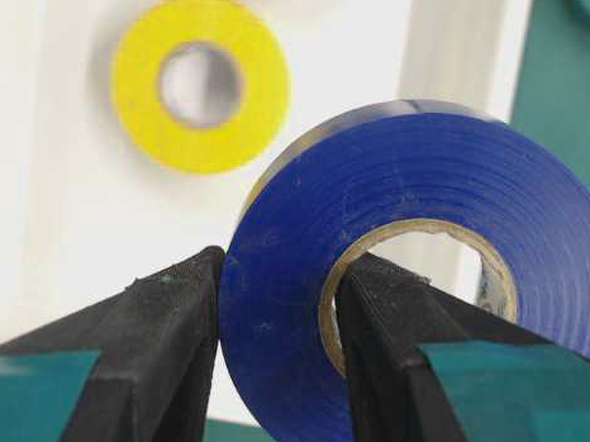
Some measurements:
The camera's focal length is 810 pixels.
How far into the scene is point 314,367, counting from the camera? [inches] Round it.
The z-distance from the camera to point 314,367 is 6in.
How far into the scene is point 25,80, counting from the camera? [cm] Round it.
Point 25,80 appears at a camera distance of 35cm.
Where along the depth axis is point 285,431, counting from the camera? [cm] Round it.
The distance from the camera to point 285,431 is 15cm.
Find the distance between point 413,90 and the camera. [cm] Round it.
The z-distance from the camera to point 413,90 is 36cm.
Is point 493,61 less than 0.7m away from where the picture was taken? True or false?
True.
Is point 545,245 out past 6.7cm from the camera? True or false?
True.
